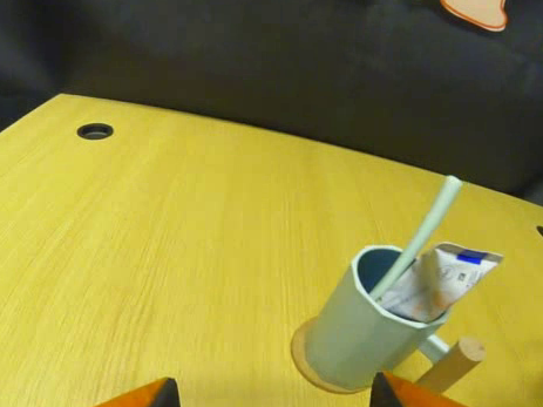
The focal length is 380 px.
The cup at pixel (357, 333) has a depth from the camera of 220 mm.
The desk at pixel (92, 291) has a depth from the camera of 286 mm.
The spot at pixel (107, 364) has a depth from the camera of 233 mm.
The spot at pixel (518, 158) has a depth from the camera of 647 mm.
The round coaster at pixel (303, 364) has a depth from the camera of 269 mm.
